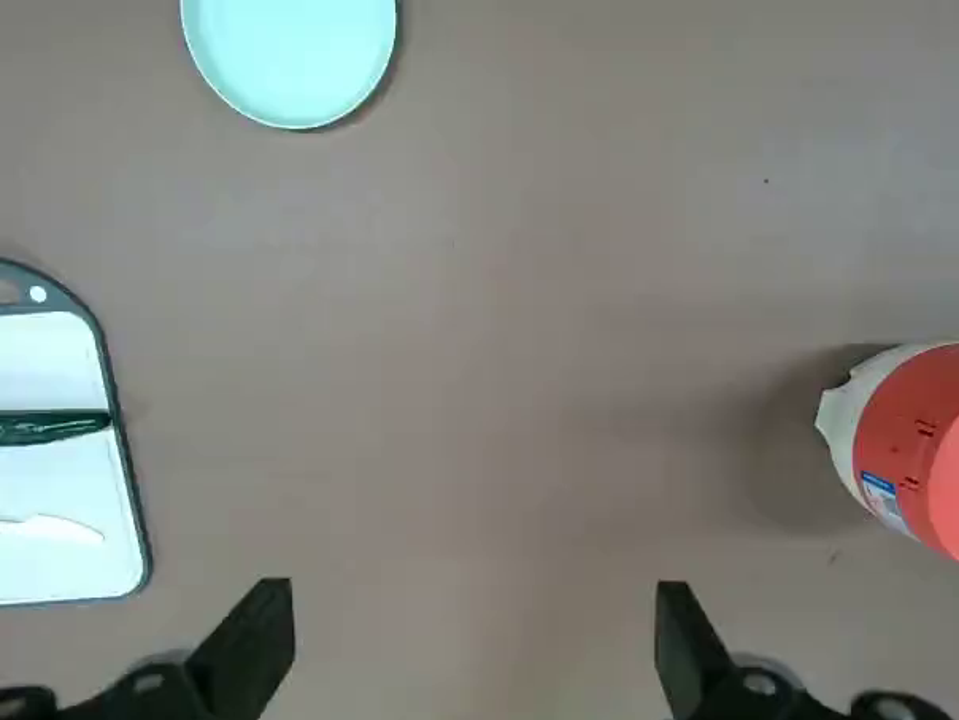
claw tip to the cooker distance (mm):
434
